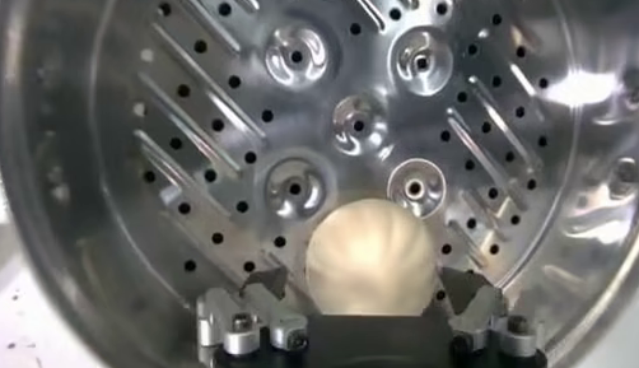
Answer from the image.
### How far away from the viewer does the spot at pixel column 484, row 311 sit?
15.9cm

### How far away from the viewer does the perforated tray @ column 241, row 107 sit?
23.3cm

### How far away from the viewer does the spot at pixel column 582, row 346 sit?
19.7cm

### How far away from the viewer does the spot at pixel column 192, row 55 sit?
22.5cm

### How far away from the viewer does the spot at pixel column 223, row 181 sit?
24.0cm

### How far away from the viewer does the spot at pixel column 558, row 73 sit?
25.2cm

